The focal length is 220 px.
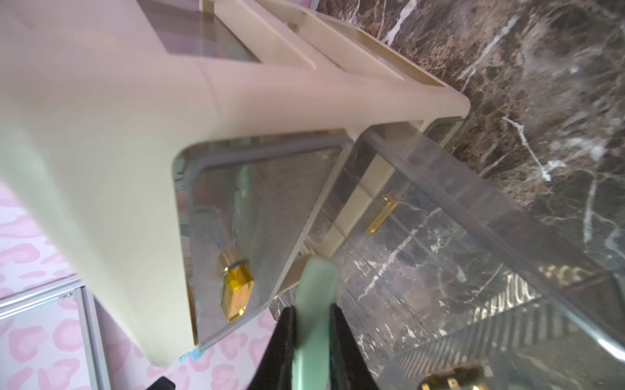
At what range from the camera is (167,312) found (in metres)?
0.113

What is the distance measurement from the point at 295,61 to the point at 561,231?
22.5 cm

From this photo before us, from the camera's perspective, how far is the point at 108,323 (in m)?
0.550

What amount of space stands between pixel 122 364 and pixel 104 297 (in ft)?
2.218

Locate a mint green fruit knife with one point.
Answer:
(317,280)

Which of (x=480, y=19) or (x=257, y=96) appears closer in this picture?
(x=257, y=96)

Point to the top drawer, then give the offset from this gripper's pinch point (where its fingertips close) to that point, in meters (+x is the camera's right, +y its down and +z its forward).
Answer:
(257, 216), offset (-0.023, -0.042, -0.001)

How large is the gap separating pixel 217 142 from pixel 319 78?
4.4 centimetres

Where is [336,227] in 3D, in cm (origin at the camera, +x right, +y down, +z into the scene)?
(2.7, 3.0, 22.3)

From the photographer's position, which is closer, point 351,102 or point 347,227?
point 351,102

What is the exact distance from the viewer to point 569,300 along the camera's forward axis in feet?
0.225

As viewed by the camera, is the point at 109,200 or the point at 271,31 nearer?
the point at 109,200

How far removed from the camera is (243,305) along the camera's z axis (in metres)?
0.132

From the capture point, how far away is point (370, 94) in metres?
0.096

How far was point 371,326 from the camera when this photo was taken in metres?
0.348

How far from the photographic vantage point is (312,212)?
0.127 meters

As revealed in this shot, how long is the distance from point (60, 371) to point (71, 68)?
76.9 cm

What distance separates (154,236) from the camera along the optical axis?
0.072m

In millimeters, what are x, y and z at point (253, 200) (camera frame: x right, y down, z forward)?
(-22, 2, 85)
